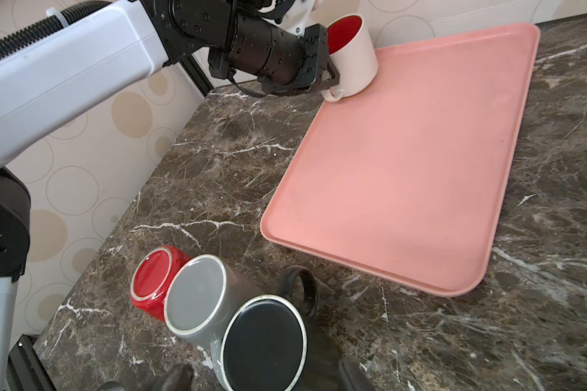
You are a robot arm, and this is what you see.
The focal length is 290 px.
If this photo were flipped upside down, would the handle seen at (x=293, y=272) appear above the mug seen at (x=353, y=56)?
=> Yes
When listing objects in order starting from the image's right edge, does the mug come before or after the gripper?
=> Before
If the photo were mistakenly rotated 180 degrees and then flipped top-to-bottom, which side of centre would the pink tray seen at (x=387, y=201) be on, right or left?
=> Left
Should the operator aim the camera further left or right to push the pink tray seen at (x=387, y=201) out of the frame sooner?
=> Left
